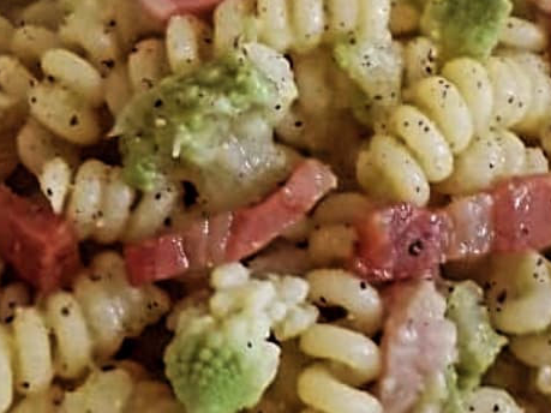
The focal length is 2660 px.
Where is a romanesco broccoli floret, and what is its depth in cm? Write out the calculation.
Pixel: (210, 126)
Edges: (125, 167), (294, 87)
Size in pixels = √((294 - 125)² + (167 - 87)²) = 187 px
True size ≈ 3.0 cm
Distance = focal length · true size / size in pixels = 2660 · 3.0 / 187 = 42.7 cm
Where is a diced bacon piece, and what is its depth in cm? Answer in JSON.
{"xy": [480, 226], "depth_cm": 42.3}
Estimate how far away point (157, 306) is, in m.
0.42
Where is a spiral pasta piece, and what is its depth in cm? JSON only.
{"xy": [43, 345], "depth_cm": 41.5}
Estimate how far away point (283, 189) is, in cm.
42.4
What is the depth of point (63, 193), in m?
0.42
